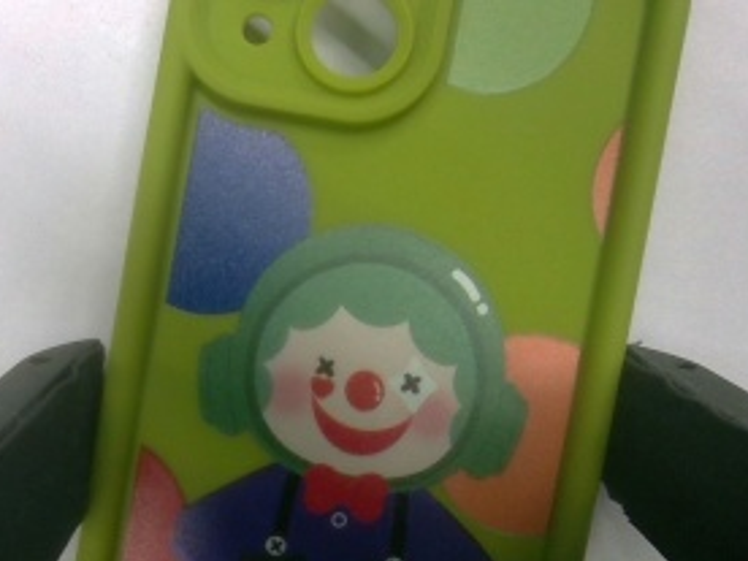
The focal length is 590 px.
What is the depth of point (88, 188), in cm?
9.9
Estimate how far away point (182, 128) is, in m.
0.080
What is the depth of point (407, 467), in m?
0.080
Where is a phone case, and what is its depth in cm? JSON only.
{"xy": [388, 226], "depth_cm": 7.9}
